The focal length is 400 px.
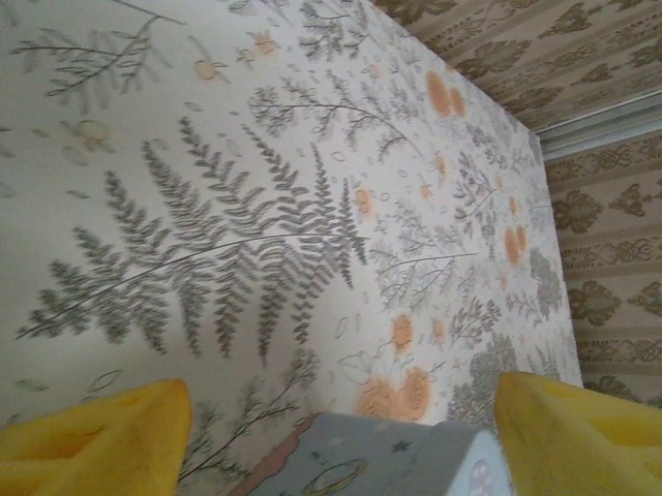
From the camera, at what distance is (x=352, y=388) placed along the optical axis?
0.201m

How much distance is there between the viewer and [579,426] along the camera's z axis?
0.216ft

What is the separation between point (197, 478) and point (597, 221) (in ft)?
2.152

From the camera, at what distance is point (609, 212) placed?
0.593m

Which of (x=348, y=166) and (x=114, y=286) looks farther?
(x=348, y=166)

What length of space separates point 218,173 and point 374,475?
124mm

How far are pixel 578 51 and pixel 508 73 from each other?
0.068 metres

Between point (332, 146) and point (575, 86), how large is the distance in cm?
42.3

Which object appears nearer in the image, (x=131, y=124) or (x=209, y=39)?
(x=131, y=124)

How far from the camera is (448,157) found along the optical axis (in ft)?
1.103

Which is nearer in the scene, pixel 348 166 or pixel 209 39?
pixel 209 39

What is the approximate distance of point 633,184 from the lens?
0.574 meters

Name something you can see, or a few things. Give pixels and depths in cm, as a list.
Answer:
- tin [393, 459]: 13.1 cm

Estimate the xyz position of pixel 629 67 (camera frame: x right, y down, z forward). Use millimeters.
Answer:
(340, -209, 459)

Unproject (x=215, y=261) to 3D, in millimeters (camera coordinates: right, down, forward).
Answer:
(-46, 5, 155)

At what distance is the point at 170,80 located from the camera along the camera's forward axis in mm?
152

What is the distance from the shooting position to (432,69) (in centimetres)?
34.1

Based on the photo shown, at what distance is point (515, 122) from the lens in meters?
0.518
